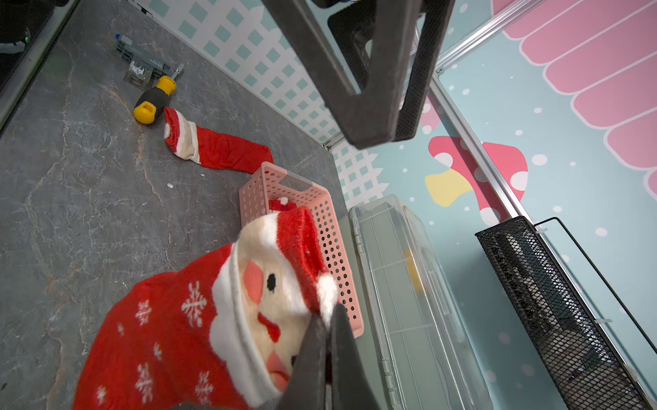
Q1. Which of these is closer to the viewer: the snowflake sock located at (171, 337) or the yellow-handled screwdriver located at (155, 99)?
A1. the snowflake sock

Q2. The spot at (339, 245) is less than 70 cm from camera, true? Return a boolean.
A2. true

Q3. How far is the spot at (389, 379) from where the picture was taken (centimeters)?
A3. around 40 cm

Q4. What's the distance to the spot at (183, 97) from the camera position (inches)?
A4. around 17 in

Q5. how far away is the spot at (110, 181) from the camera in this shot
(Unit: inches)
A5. around 11 in

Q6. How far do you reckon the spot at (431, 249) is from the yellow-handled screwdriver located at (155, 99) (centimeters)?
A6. around 63 cm

